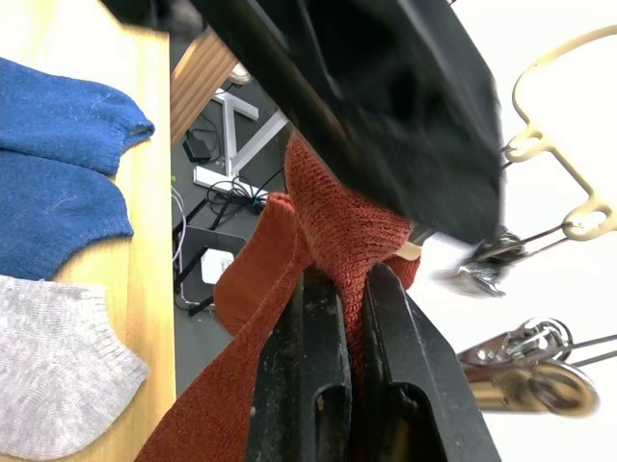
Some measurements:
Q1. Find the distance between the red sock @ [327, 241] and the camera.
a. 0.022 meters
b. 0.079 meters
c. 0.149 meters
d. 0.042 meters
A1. b. 0.079 meters

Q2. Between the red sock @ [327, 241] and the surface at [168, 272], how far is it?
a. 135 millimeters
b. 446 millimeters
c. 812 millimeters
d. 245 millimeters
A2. d. 245 millimeters

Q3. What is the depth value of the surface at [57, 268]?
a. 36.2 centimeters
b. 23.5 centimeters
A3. b. 23.5 centimeters

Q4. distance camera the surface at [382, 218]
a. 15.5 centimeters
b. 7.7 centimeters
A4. b. 7.7 centimeters

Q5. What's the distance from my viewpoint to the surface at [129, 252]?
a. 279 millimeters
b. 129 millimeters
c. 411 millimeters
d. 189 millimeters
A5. a. 279 millimeters

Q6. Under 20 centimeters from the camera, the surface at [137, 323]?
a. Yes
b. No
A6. b. No

